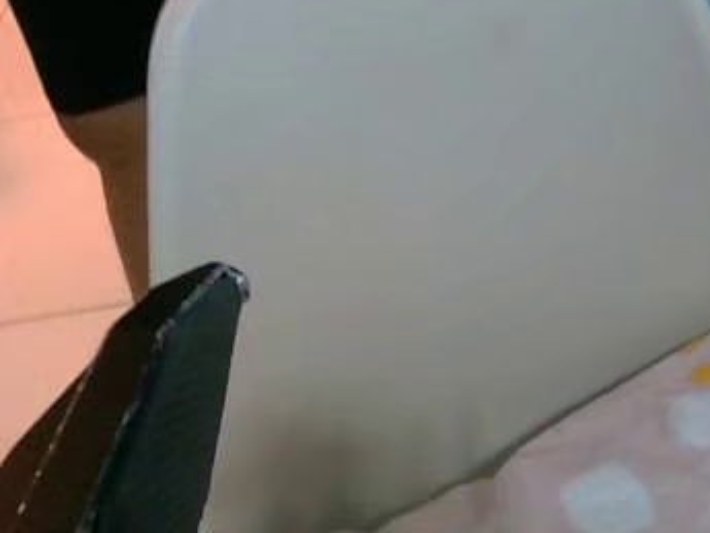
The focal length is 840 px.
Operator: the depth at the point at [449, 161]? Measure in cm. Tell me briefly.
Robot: Its depth is about 35.6 centimetres.
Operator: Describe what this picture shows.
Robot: A smooth white panel with rounded corners fills most of the view, with a dark gripper finger at the lower left, spotted pink fabric at the lower right and a peach-coloured tiled surface along the left.
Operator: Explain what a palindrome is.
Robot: A palindrome is a word or phrase that reads the same forwards and backwards, such as "level".
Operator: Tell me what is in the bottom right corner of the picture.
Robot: Pink fabric with pale spots.
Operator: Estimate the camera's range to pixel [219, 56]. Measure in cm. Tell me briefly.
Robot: Estimated at 32.1 centimetres.
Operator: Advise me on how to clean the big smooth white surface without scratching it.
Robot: Wipe gently with something soft and damp.
